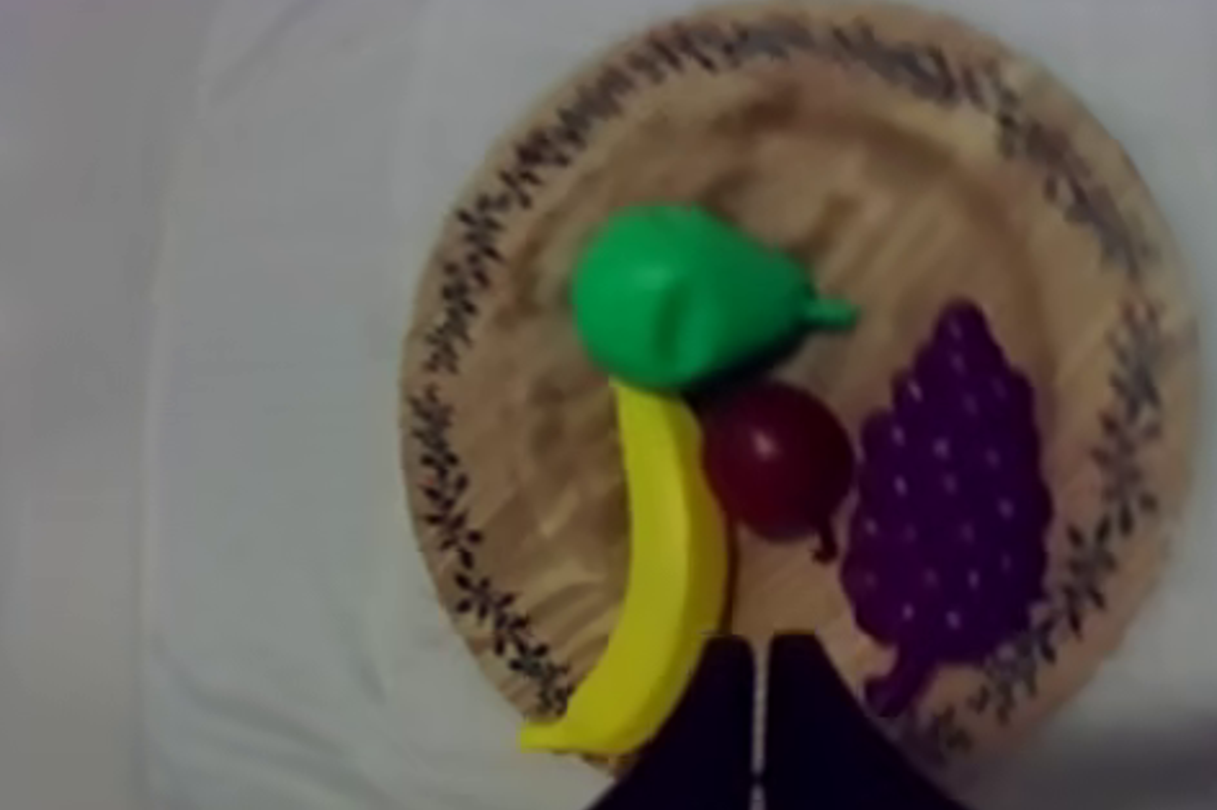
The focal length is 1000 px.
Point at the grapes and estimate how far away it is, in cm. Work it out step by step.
Position in the image: (950, 504)
Opposite edges: (855, 503), (1047, 521)
Size in pixels = √((1047 − 855)² + (521 − 503)²) = 193 px
Physical size ≈ 6.3 cm
Depth = focal length × physical size ÷ size in pixels = 1000 × 6.3 ÷ 193 = 32.6 cm
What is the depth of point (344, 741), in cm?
45.6
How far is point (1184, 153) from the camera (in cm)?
32.8
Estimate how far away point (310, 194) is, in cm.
48.5
